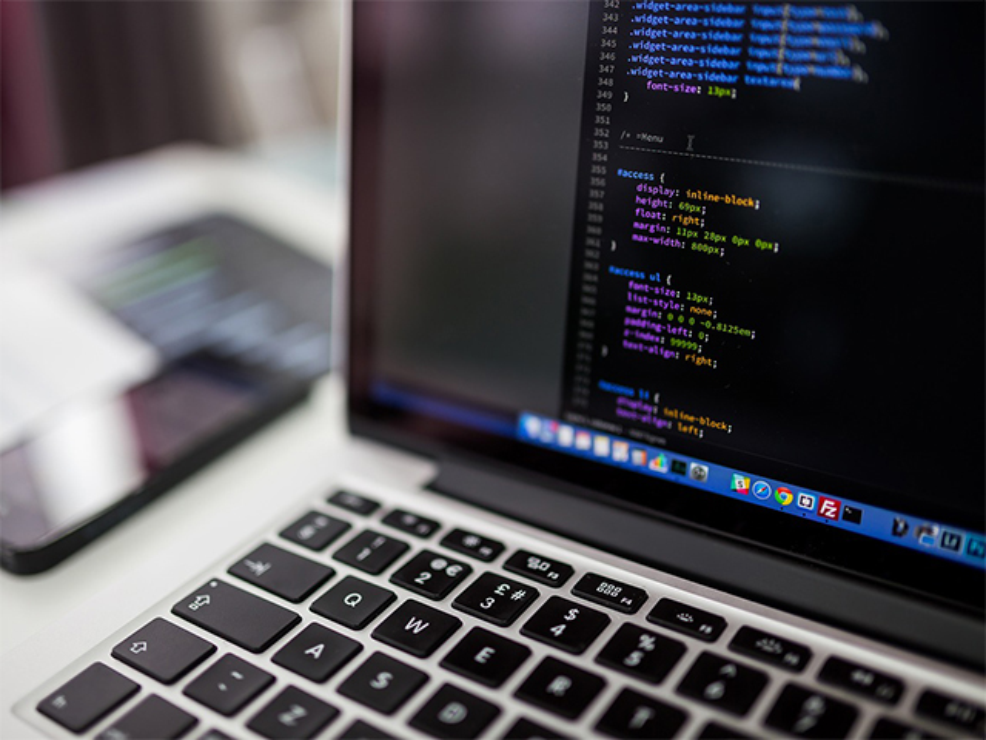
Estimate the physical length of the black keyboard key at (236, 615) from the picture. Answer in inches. Approximately 1.0 in
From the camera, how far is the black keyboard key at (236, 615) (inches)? Approximately 13.1 in
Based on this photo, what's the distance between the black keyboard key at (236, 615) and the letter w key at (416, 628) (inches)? Approximately 1.7 in
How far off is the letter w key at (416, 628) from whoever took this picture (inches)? Approximately 12.8 in
